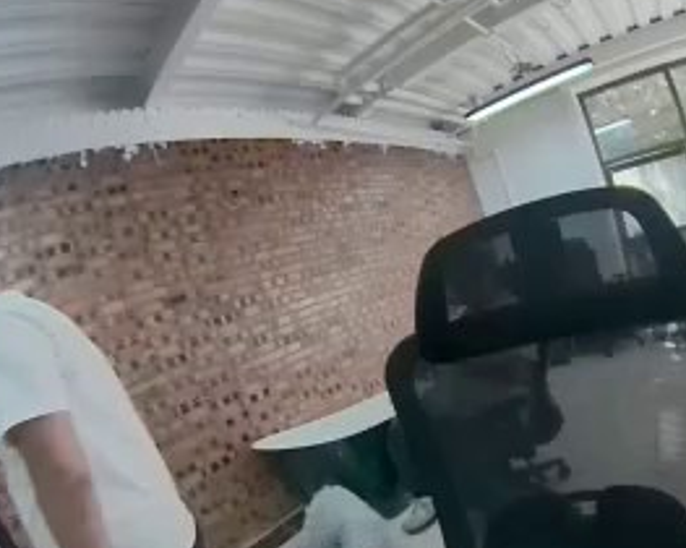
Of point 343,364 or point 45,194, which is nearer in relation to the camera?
point 45,194

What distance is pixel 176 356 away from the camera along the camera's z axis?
6.209 feet

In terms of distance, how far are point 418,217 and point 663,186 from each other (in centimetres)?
223.0

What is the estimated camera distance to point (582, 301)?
0.412 meters

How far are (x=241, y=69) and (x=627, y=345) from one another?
2.709 m

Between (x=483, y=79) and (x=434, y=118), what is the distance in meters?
0.594

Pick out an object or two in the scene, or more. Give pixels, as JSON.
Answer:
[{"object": "mesh backrest", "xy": [596, 408]}]

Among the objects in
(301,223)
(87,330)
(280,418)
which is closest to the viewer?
(87,330)

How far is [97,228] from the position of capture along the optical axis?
1.855m

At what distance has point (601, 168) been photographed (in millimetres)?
3378

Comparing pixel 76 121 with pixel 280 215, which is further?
pixel 280 215

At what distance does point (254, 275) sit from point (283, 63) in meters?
1.406

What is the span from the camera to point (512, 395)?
45.6 cm

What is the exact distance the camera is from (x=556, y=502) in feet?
1.316

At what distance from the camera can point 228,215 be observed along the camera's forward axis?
7.649 ft

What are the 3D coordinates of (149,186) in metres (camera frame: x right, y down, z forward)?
(-0.998, -0.495, 2.086)

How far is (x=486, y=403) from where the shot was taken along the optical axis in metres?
0.474

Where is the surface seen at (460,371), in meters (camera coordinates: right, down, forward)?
(0.156, 0.124, 0.498)
